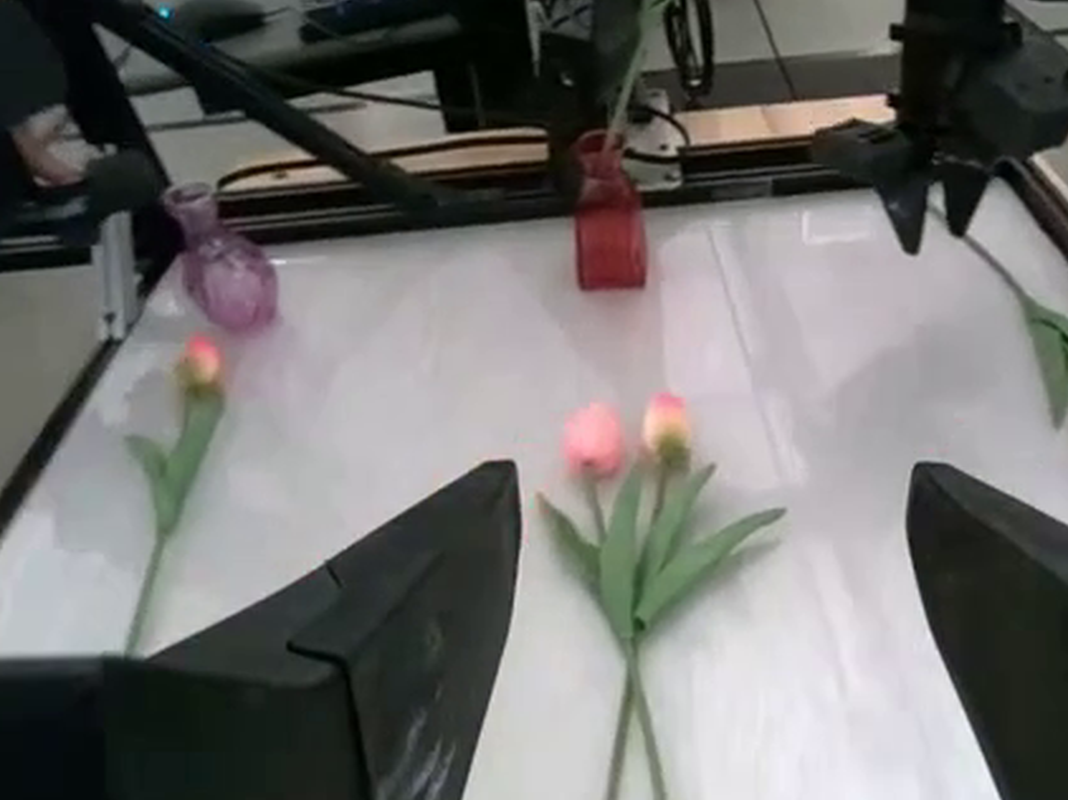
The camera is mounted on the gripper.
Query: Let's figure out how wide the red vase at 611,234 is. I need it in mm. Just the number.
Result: 50
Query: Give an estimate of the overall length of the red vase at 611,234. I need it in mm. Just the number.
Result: 115
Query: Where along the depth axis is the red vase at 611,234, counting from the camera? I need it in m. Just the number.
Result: 0.612
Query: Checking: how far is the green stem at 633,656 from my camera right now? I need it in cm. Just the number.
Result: 40.0
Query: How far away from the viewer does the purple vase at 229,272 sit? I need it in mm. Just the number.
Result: 595
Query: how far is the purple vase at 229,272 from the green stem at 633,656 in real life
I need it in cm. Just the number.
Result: 41.4
